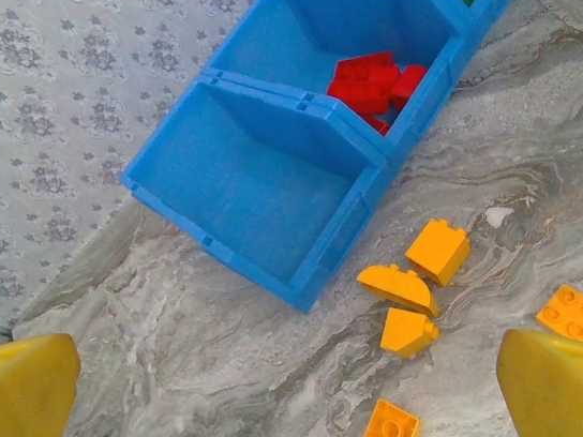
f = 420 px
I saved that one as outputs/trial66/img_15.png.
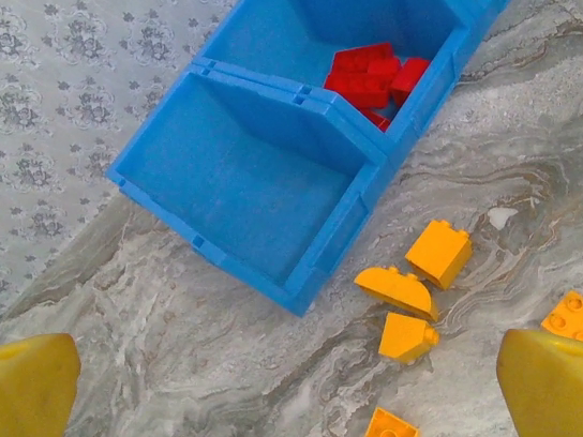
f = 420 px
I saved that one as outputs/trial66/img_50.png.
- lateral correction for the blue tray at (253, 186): left
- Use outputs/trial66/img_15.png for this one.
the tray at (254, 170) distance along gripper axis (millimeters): 412
